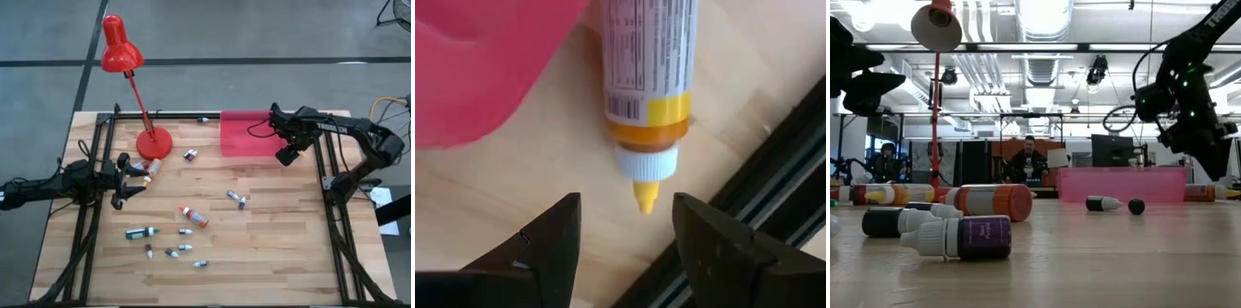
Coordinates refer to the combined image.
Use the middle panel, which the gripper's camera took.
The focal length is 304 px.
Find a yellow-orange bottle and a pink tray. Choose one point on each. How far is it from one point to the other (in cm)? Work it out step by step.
Yellow-orange bottle: pixel (646, 75), depth ≈ 11.5 cm
Pink tray: pixel (449, 56), depth ≈ 11.1 cm
Gap in the image plane ≈ 7.3 cm
Depth gap = 11.5 - 11.1 = 0.4 cm
Total distance = √(gap in the image plane² + depth gap²) = √(7.3² + 0.4²) = 7.3 cm
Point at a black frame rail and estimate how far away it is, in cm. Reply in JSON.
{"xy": [792, 159], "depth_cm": 16.5}
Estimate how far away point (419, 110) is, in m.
0.115
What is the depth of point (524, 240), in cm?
7.0
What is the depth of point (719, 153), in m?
0.171
